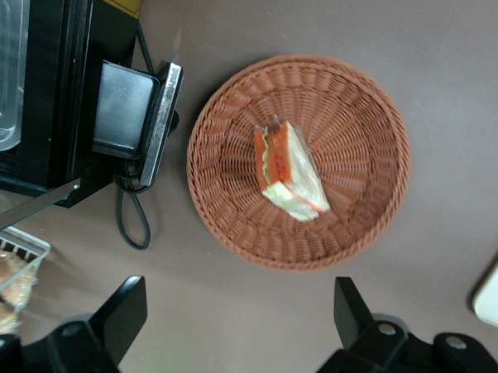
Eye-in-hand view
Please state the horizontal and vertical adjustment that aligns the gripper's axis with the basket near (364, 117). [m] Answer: Shift 0.146 m to the right and 0.089 m up.
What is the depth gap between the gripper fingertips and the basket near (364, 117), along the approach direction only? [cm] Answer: 28.9 cm along the approach axis.
